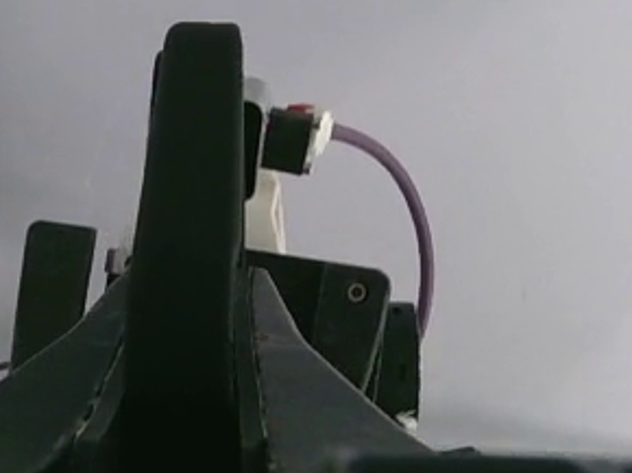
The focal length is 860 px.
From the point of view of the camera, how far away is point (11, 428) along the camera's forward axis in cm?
7.6

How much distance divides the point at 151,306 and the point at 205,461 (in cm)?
1.7

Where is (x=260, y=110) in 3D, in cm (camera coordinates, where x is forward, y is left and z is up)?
(30.3, 2.0, 4.5)

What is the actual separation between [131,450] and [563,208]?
2.657 ft

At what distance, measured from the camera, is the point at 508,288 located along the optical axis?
0.902m

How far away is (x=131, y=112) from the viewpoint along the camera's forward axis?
74.5cm

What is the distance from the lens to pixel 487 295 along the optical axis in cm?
90.2

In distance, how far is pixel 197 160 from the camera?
10.3 cm

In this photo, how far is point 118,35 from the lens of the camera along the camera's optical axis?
2.308 ft

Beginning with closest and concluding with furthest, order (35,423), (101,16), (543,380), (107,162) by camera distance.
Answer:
1. (35,423)
2. (101,16)
3. (107,162)
4. (543,380)

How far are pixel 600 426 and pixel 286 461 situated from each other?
1.017 m

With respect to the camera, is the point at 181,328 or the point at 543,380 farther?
the point at 543,380

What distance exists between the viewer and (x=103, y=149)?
0.763 m

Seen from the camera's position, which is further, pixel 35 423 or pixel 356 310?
pixel 356 310

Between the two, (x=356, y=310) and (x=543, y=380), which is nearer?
(x=356, y=310)

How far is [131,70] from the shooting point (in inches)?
28.47

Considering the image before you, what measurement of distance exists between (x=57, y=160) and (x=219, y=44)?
0.688 m

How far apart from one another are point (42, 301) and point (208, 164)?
0.698 ft

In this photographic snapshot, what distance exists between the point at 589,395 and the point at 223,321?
37.78 inches

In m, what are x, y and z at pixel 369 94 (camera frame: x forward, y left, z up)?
(0.764, -0.046, 0.126)

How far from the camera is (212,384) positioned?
91mm

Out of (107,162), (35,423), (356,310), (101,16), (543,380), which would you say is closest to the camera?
(35,423)

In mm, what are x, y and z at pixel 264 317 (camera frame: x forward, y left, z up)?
(114, 7, -11)
